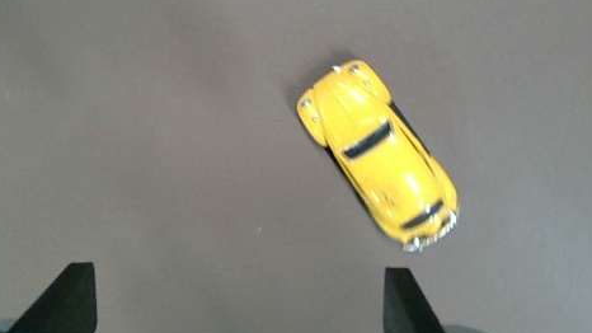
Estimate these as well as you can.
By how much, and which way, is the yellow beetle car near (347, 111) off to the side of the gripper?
My estimate is 4.7 cm right.

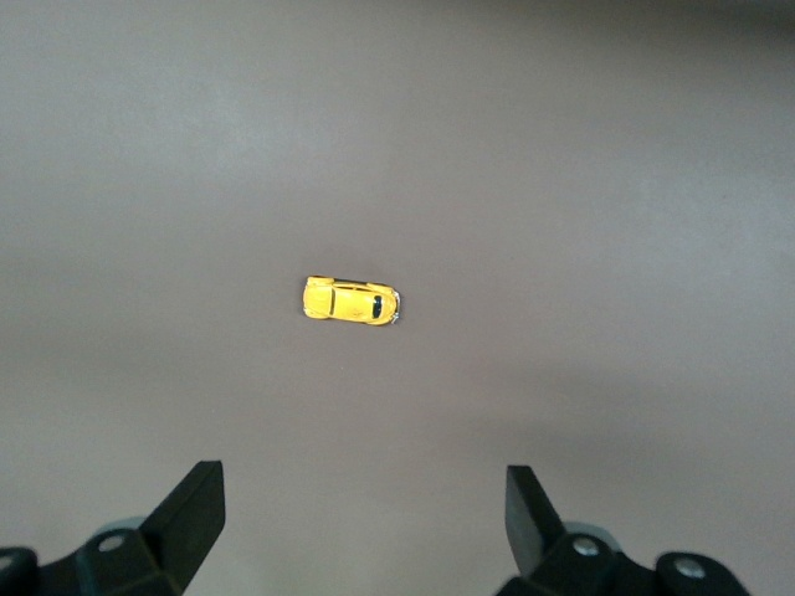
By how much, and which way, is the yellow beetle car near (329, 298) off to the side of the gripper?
My estimate is 6.4 cm left.

